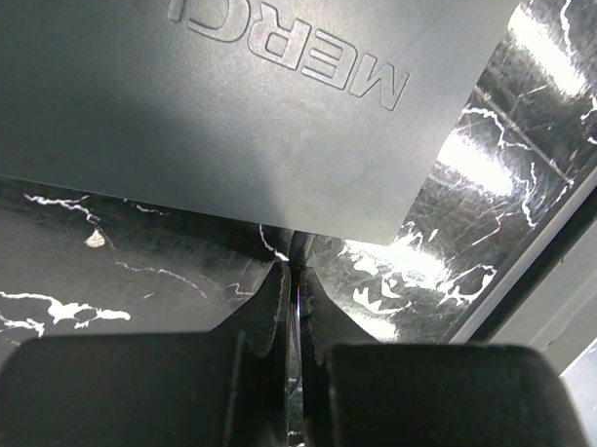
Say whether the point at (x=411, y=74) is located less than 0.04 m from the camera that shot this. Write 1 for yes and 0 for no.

0

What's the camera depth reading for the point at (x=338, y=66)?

around 0.102 m

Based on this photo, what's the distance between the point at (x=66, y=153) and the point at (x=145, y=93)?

around 0.024 m

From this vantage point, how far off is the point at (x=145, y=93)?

around 0.092 m

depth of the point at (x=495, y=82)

around 0.149 m

